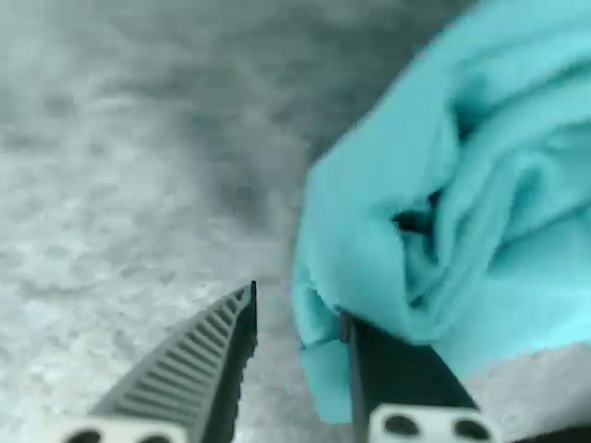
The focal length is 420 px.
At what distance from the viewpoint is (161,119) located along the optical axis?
0.112 metres

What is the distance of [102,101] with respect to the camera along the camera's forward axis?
0.108m

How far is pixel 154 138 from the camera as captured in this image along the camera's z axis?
11.5cm

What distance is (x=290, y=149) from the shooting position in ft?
0.388

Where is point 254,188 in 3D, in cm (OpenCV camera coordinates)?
(-1.2, -1.1, 12.6)

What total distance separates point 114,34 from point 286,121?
0.046 meters

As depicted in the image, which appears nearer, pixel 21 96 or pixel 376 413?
pixel 376 413

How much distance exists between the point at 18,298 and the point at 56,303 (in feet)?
0.043

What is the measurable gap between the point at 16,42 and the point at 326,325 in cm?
11.5

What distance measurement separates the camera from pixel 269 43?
100 mm

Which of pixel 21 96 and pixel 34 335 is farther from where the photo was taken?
pixel 34 335

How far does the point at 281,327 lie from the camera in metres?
0.168

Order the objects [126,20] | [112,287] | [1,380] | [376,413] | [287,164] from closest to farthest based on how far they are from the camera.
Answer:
[376,413] → [126,20] → [287,164] → [112,287] → [1,380]

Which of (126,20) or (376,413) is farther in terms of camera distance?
(126,20)

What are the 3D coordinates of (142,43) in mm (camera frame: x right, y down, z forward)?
(-36, -43, 99)

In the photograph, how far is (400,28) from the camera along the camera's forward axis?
99 millimetres

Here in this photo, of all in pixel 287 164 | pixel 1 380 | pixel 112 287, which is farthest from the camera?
pixel 1 380

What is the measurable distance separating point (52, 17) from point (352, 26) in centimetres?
6.9

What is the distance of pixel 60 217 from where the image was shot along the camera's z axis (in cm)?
13.1

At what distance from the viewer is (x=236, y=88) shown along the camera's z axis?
107 mm

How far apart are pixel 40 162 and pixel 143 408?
7.9 cm

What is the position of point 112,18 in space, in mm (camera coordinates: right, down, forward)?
(-41, -47, 95)

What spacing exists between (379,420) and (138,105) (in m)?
0.093
